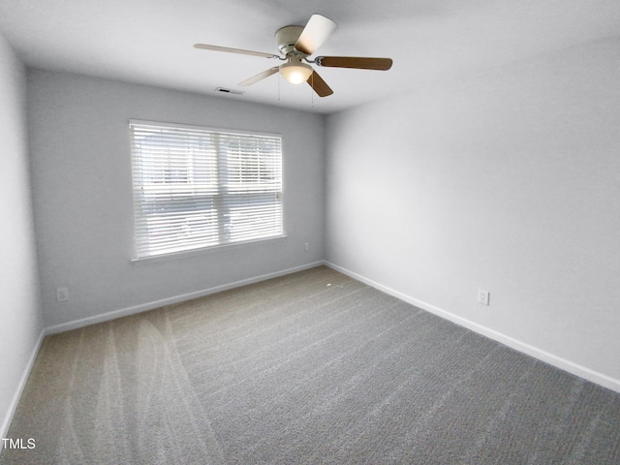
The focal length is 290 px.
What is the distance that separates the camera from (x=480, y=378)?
2068 mm

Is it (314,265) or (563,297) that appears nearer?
(563,297)

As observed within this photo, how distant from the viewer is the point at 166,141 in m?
3.02

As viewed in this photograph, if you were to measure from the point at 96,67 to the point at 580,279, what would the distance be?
4046mm

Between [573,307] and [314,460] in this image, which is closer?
[314,460]

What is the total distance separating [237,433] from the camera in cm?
162

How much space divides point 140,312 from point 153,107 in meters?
2.12

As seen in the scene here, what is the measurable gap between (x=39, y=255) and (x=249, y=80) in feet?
7.68

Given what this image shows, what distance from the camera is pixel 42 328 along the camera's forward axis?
8.38ft

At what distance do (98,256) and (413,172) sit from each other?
3285 mm

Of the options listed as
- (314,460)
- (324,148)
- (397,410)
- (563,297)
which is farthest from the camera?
(324,148)

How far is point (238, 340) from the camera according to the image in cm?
256

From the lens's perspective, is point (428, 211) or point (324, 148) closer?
point (428, 211)

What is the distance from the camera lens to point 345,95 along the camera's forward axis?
3209mm

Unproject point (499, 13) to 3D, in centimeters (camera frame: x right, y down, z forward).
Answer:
(105, -122, 160)

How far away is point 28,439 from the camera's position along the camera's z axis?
1.56 metres

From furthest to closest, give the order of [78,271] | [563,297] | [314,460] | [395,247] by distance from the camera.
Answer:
[395,247]
[78,271]
[563,297]
[314,460]

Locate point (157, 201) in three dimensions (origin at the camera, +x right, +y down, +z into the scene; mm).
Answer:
(-1597, -319, 3018)

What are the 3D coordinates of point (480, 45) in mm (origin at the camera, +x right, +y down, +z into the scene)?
(1173, -1286, 1979)

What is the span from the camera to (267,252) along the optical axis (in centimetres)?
399

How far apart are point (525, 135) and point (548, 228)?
735 millimetres

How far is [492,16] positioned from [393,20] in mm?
550

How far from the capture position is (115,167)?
2.76 meters
